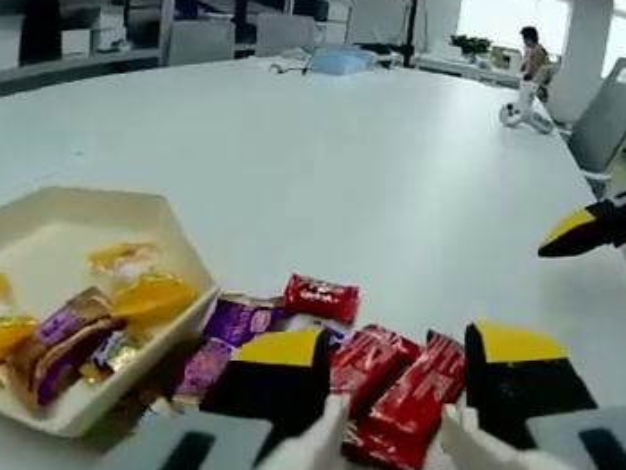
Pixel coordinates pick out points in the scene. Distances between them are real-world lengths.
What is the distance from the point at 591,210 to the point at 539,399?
0.726 ft

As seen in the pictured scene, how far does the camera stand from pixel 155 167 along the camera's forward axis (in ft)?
1.310

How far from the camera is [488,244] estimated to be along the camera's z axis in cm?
30.0

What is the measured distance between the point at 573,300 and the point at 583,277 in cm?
4.1

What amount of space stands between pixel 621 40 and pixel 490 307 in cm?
592.3

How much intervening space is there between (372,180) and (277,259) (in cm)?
18.1

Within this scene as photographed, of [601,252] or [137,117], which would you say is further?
[137,117]

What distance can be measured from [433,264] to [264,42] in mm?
2577

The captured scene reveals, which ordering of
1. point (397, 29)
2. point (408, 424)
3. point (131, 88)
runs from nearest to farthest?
point (408, 424), point (131, 88), point (397, 29)

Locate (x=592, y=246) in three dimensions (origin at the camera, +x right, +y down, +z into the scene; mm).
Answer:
(196, 17, 216)

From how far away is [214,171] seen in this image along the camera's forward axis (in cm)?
40.0

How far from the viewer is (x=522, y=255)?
28.5 centimetres

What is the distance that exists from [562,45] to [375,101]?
5099 millimetres

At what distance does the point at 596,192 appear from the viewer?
0.703m

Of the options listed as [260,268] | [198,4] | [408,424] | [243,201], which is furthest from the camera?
[198,4]

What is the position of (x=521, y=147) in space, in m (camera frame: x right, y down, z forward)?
(0.368, -0.147, 0.584)

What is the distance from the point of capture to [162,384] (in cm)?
15.8

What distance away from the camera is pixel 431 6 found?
4574mm

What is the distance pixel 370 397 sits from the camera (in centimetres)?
16.2

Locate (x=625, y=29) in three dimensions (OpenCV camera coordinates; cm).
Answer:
(435.1, -276.7, 336.4)

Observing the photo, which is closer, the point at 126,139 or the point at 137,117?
the point at 126,139

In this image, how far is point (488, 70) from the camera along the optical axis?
2696 mm

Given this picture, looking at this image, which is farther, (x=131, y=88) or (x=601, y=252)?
(x=131, y=88)
